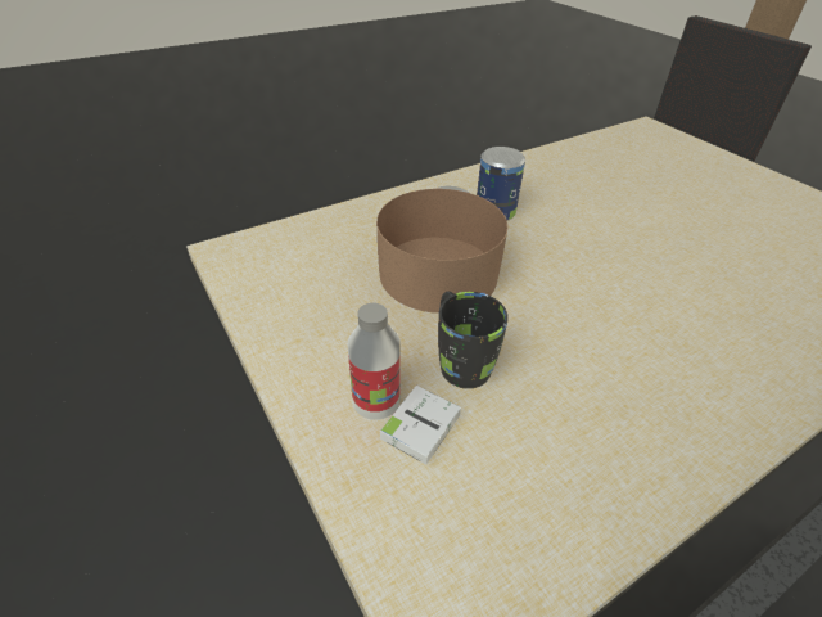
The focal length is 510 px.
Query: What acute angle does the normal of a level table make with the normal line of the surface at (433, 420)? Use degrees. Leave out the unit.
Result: 0
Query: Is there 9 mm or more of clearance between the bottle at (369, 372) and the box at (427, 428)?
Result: No.
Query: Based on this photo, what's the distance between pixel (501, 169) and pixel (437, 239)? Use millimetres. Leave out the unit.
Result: 154
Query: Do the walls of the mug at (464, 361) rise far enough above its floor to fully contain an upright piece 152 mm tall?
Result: No.
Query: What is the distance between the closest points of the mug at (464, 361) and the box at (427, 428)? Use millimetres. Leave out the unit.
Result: 33
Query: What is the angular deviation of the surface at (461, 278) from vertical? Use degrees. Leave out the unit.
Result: 1
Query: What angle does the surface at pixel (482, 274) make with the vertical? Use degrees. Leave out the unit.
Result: 1
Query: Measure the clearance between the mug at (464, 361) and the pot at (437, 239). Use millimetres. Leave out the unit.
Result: 33
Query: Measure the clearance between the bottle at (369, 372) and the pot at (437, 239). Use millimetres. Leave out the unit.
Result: 138
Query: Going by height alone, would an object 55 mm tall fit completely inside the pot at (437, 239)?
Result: Yes.
